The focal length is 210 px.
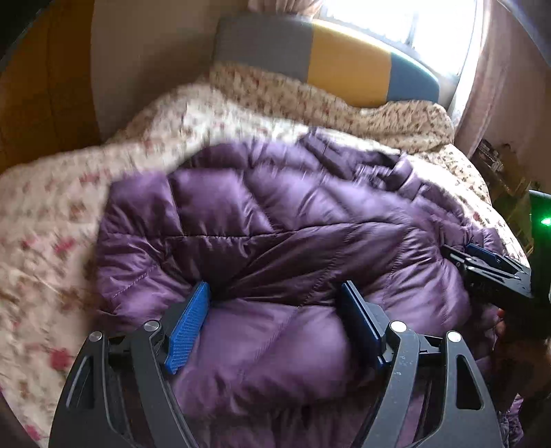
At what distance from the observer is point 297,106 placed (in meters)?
0.69

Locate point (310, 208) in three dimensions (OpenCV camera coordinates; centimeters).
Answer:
(2.1, -1.4, 13.4)

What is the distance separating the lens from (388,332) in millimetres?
68

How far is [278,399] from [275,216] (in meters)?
0.10

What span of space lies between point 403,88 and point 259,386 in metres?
1.11

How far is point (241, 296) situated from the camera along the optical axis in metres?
0.12

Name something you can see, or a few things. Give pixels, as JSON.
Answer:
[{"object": "bright window", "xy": [413, 24]}]

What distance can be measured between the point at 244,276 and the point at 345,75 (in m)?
0.88

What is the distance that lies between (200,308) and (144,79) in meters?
1.34

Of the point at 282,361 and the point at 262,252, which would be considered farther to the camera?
the point at 262,252

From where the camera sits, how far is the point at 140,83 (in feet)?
2.67

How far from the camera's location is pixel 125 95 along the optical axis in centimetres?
84.2

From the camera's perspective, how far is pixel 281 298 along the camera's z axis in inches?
4.36

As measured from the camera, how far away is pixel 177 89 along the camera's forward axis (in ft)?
1.60

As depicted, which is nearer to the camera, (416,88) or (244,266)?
(244,266)

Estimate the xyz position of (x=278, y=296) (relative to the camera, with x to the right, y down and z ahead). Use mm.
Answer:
(1, 36, 111)

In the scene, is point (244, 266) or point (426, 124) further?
point (426, 124)

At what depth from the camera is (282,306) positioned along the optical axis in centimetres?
10.9
